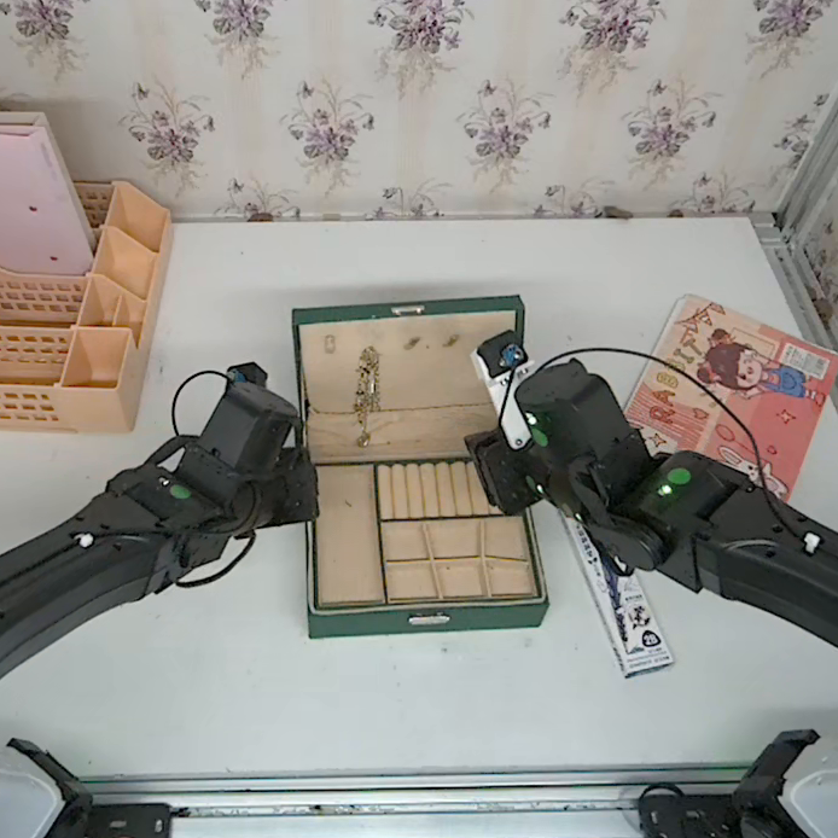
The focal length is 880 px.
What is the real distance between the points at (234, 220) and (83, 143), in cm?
22.9
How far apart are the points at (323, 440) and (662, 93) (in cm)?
62.8
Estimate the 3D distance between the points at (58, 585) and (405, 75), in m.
0.79
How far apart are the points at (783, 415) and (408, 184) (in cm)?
55.6
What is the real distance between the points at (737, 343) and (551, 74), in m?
0.41
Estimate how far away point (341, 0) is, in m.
1.03
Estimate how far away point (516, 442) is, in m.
0.74
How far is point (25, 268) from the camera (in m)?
1.05
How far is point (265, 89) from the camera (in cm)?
112.7
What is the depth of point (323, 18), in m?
1.05
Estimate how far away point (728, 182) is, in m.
1.25
